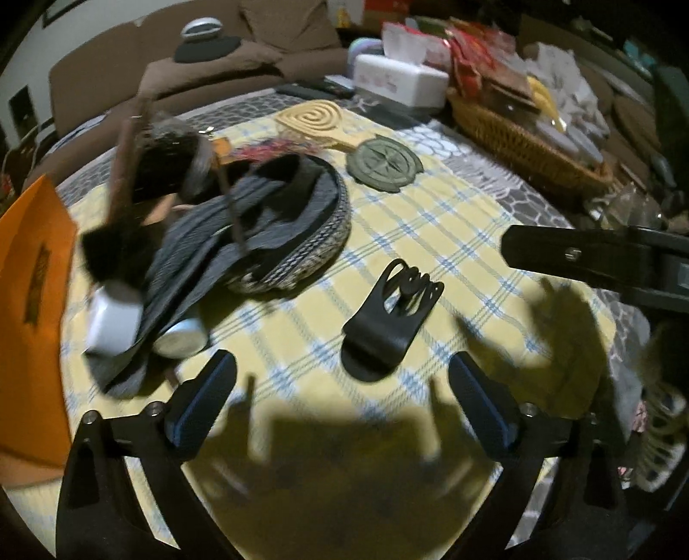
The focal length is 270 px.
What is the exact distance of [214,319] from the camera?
0.525 feet

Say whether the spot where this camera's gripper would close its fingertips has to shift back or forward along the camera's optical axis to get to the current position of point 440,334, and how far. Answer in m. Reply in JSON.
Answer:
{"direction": "forward", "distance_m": 0.031}

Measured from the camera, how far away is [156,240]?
0.14 m

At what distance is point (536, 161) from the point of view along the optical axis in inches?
10.29

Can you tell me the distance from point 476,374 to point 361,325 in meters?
0.06

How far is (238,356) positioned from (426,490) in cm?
13.3

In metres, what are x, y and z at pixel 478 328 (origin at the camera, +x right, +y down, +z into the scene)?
(0.094, 0.035, 0.164)

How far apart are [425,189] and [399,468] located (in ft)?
0.80

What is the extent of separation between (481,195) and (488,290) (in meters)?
0.13

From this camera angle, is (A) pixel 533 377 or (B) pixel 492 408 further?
(A) pixel 533 377

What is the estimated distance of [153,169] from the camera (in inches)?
6.25

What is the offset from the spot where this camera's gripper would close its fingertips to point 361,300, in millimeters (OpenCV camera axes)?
(13, -20, 44)

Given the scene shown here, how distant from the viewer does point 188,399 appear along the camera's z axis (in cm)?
7.1

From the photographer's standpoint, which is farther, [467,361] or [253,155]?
[253,155]

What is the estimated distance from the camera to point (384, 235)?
8.32 inches

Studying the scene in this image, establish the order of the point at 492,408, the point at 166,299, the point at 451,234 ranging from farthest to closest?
the point at 451,234 > the point at 166,299 > the point at 492,408

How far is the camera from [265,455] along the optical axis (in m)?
0.11

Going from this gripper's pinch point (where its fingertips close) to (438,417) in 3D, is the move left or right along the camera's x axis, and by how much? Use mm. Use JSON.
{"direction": "right", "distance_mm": 54}

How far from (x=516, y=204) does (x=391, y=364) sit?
255 mm

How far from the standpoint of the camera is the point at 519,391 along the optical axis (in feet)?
0.44

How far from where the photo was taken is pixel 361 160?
0.26m

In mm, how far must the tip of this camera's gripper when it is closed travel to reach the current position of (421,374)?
54

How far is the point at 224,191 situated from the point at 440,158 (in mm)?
271

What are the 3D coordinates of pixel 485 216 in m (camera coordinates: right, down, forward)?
(0.143, -0.062, 0.235)

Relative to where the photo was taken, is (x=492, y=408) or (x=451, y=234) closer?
(x=492, y=408)

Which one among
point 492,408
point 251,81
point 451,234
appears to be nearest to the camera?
point 492,408

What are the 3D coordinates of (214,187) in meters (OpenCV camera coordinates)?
(-0.108, -0.076, 0.197)
